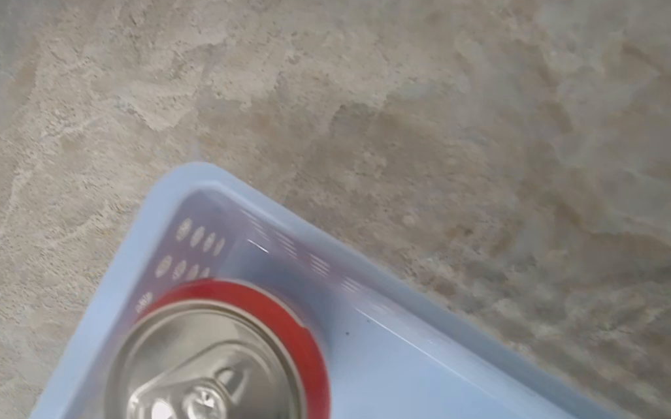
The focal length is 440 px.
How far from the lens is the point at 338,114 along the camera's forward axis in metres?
0.239

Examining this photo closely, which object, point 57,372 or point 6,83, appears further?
point 6,83

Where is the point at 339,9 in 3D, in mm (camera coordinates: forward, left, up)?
(247, 2, 91)

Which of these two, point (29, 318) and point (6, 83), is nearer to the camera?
point (29, 318)

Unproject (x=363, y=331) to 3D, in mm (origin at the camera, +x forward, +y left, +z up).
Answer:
(217, -12, -56)

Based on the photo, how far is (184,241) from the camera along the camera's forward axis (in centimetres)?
16.2

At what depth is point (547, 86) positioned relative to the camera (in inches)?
9.45

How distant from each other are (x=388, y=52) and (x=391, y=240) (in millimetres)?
86

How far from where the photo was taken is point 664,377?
219 millimetres

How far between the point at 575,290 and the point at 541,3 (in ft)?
0.404

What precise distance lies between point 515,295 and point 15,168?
0.277 metres

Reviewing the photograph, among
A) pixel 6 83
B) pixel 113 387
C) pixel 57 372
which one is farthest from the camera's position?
pixel 6 83

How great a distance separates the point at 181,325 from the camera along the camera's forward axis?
0.107 m

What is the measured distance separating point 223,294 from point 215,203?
5.9cm

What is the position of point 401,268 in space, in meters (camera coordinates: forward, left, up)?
(0.226, -0.030, -0.028)

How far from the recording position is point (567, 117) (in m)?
0.238

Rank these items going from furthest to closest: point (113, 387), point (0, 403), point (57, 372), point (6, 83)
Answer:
point (6, 83) → point (0, 403) → point (57, 372) → point (113, 387)

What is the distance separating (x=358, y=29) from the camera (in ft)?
0.805

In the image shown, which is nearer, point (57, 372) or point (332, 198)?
point (57, 372)

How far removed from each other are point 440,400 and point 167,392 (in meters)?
0.148

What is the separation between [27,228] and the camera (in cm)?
22.8

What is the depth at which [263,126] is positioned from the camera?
23.8 cm

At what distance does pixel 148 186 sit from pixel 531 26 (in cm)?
19.8
